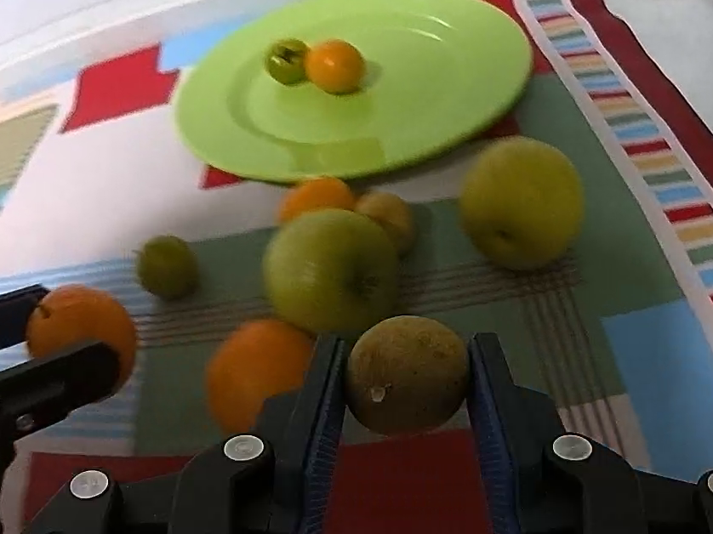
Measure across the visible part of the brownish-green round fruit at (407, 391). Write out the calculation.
True size ≈ 2.6 cm
Endpoints: (407, 315), (407, 434)
Size in the image = 434 - 315 = 119 px
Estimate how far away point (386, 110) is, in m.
0.296
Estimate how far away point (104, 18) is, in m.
0.386
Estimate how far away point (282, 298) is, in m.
0.173
